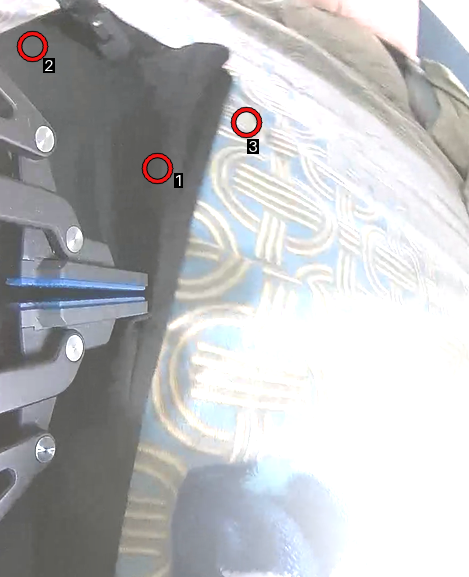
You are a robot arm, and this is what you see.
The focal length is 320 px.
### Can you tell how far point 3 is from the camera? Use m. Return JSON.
{"estimate_m": 0.212}

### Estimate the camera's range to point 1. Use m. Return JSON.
{"estimate_m": 0.137}

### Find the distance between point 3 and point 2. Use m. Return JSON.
{"estimate_m": 0.161}

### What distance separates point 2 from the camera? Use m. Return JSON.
{"estimate_m": 0.130}

